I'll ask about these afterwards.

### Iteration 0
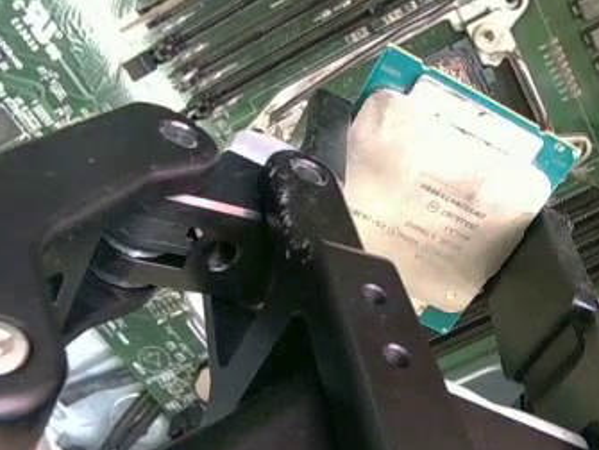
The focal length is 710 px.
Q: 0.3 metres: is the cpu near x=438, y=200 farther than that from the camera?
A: no
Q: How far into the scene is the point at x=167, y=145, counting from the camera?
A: approx. 0.106 metres
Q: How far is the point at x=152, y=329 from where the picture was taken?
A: approx. 0.282 metres
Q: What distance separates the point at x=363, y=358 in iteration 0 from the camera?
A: approx. 0.077 metres
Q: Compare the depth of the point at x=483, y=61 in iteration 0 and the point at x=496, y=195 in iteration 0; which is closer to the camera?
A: the point at x=496, y=195 in iteration 0

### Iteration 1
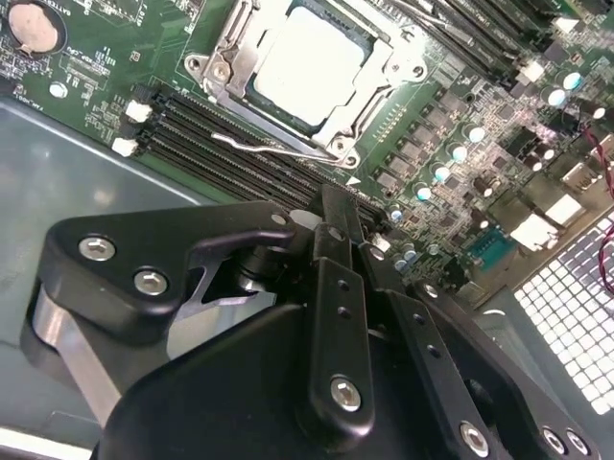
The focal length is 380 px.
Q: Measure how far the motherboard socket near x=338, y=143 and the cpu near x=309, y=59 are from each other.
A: approx. 0.045 metres
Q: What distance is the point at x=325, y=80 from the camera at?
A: approx. 0.183 metres
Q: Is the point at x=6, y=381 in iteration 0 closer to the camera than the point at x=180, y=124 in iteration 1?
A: yes

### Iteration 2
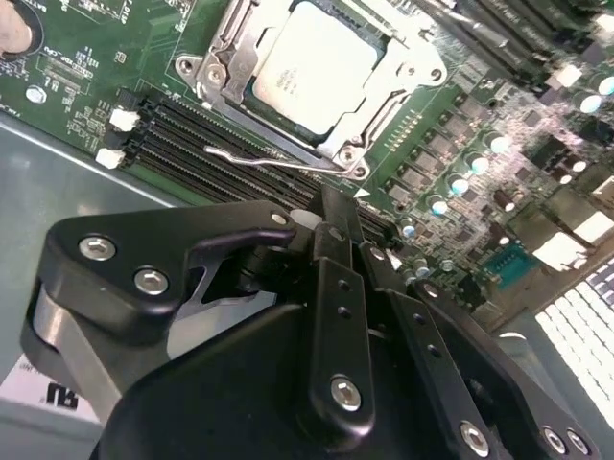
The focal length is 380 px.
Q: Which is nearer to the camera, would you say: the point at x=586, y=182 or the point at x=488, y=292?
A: the point at x=586, y=182
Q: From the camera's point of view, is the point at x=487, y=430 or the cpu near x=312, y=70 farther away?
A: the cpu near x=312, y=70
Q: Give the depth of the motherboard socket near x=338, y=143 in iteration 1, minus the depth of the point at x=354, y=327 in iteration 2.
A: 0.121 metres
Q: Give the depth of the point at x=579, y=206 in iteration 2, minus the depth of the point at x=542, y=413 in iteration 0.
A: 0.072 metres
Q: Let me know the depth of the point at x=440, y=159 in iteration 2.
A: approx. 0.191 metres
